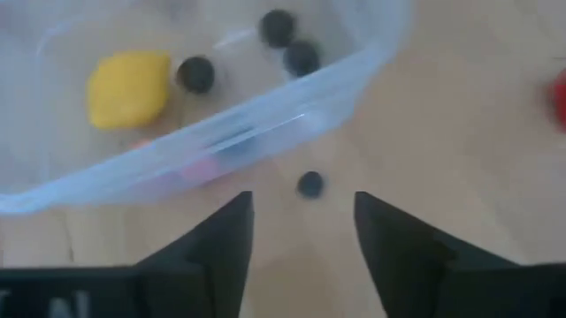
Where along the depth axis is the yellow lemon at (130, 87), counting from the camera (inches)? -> The camera is 7.3 in from the yellow lemon at (130, 87).
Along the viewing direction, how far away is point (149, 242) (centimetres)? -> About 18.3 cm.
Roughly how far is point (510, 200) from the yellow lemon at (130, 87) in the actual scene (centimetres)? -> Roughly 24.0 cm.
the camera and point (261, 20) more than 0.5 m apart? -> No.
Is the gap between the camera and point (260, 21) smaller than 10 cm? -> No.
